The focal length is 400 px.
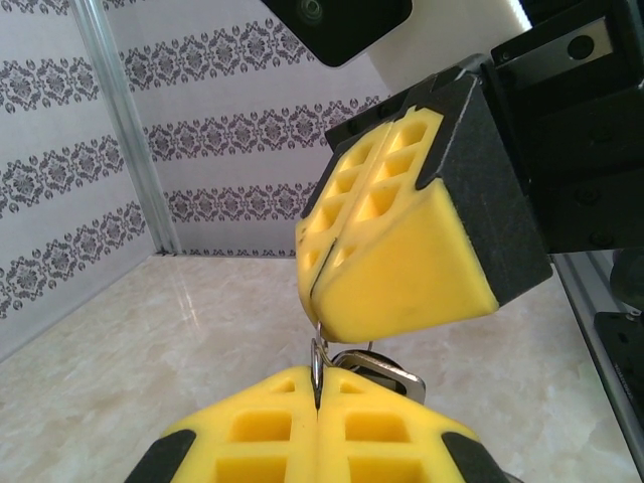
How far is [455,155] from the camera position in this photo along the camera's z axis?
0.288 feet

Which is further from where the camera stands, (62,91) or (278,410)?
(62,91)

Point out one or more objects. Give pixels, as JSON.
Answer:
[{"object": "keyring", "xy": [319, 365]}]

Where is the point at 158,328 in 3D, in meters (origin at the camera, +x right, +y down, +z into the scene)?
(-0.219, 0.117, 0.550)

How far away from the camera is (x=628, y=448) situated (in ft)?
0.976

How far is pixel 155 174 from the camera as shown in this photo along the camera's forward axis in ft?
2.649

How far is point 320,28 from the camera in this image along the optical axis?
126 millimetres

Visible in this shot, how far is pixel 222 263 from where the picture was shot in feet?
2.334

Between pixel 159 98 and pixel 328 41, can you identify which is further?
pixel 159 98

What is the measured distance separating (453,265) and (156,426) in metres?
0.397

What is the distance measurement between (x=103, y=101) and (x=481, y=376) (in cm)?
76.4

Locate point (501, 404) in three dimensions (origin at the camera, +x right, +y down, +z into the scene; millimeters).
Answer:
(166, 142, 350)

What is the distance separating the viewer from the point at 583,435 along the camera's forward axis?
31.2 centimetres

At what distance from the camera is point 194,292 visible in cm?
62.7

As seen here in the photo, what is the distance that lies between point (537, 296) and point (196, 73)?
635 millimetres

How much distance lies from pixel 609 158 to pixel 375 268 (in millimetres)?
75

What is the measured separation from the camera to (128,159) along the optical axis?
2.553 ft

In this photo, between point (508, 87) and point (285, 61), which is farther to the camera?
point (285, 61)
